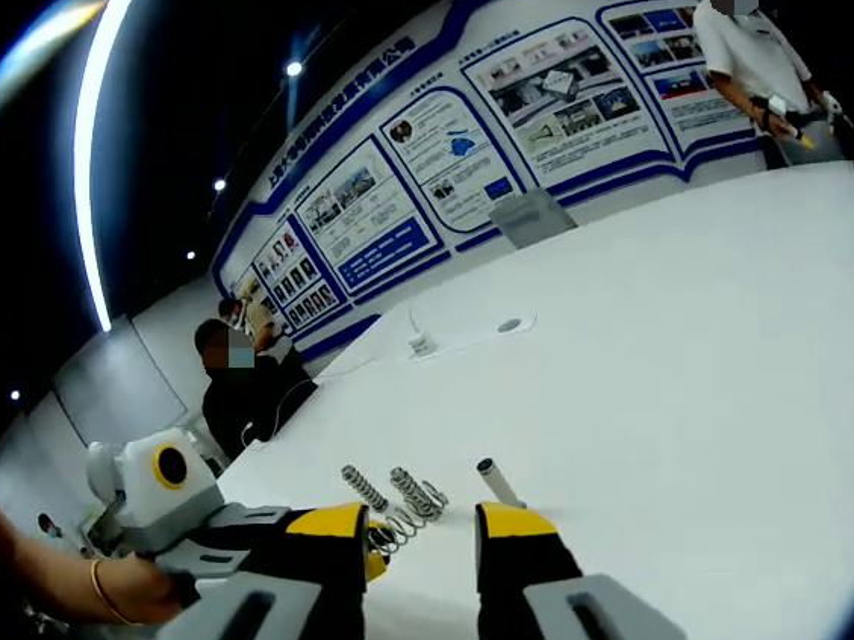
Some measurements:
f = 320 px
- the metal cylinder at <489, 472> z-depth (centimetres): 18.4
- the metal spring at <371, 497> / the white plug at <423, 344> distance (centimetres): 34.0
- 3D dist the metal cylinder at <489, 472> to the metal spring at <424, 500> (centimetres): 8.2
